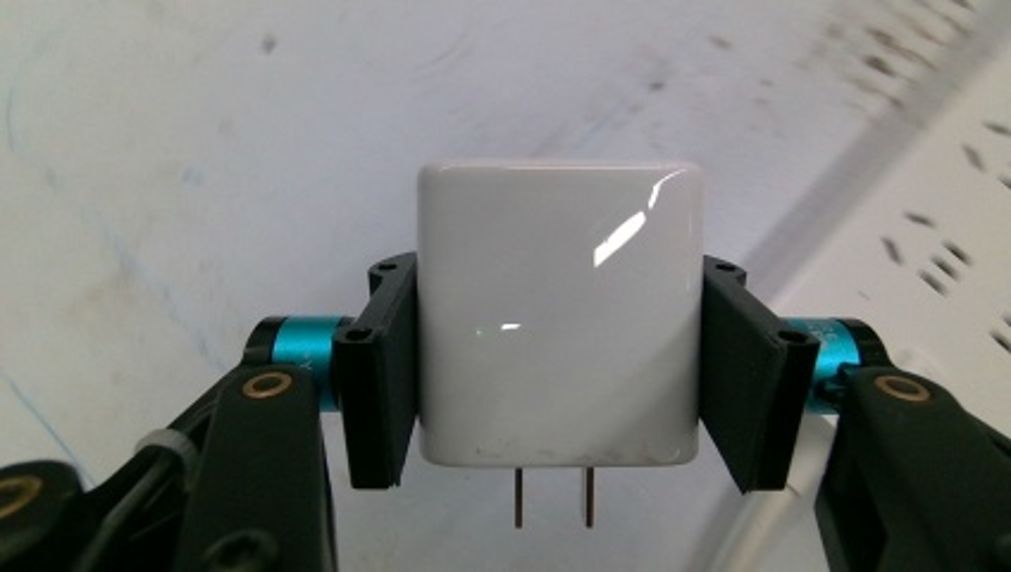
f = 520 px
A grasp on the white plug adapter requires a jaw opening of about 4.8 centimeters.
